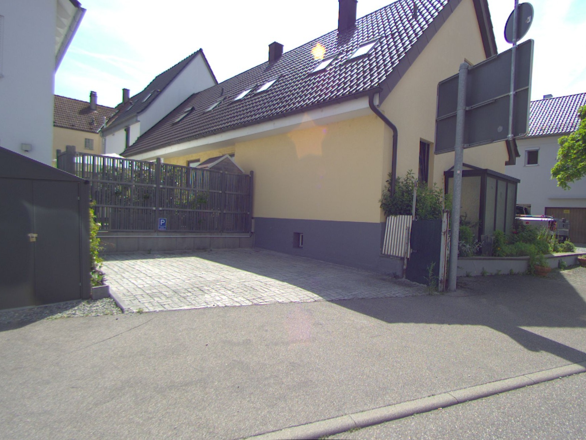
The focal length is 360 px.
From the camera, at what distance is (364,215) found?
8.36 meters

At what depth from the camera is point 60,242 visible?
5.10m

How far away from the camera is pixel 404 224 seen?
7539 millimetres

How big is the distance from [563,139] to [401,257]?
987 centimetres

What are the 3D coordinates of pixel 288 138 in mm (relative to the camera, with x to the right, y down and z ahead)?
(-105, -2272, 10570)

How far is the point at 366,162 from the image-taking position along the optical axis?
8.37 meters

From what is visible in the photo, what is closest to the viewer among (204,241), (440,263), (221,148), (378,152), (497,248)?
(440,263)

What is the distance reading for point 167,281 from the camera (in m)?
6.18

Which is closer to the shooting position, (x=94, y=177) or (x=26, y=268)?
(x=26, y=268)

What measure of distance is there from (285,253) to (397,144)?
4.19 meters

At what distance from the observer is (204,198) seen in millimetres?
10769

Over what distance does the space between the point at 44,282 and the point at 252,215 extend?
7.14 m

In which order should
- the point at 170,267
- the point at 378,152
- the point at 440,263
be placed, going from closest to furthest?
the point at 440,263 → the point at 170,267 → the point at 378,152

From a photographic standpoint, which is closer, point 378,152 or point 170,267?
point 170,267

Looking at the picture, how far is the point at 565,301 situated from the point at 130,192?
985cm

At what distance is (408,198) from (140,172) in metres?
6.85

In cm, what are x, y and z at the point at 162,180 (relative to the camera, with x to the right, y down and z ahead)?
(-352, -102, 1006)

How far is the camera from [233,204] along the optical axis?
453 inches

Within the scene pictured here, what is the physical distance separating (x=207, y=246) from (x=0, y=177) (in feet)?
21.0

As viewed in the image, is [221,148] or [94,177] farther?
[221,148]

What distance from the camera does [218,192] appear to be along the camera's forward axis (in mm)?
11090

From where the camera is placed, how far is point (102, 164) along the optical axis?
917 centimetres

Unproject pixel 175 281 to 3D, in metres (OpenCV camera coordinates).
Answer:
(-1.96, 1.00, 6.23)
